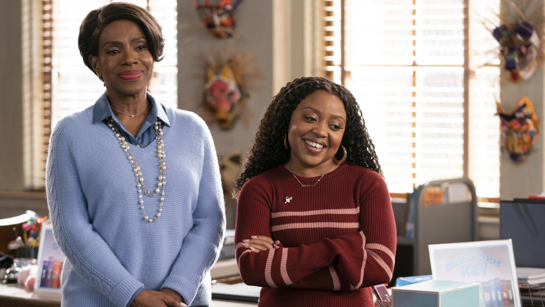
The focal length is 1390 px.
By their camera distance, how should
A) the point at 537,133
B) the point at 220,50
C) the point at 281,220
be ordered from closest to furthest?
the point at 281,220
the point at 537,133
the point at 220,50

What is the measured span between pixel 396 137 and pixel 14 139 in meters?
3.53

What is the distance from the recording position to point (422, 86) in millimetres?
8720

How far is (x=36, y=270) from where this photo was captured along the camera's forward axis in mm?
5507

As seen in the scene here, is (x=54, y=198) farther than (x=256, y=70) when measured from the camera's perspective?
No

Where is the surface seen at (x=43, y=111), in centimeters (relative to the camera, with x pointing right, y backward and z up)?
(-182, -1103, 33)

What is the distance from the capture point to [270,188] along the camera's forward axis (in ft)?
10.6

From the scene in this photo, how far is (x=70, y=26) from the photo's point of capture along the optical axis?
10.8 m

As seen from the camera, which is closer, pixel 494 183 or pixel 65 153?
pixel 65 153

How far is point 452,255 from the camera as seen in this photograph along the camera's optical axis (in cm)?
398

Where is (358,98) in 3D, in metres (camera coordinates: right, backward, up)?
(0.56, -9.04, 0.36)

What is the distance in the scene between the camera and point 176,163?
346cm

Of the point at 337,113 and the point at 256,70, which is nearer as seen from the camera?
the point at 337,113

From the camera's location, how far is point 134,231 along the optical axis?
3.31 m

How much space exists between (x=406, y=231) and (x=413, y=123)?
3.59 feet

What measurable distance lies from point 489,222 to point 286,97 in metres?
4.94

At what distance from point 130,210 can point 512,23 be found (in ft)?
16.3

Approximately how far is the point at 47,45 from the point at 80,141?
7708mm

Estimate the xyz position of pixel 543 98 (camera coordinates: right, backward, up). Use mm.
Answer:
(1523, -7820, 311)

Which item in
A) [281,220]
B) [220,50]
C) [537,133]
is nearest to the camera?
[281,220]

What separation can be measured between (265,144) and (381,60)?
220 inches

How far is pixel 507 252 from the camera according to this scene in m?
4.12

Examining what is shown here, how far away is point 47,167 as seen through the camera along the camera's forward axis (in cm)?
343
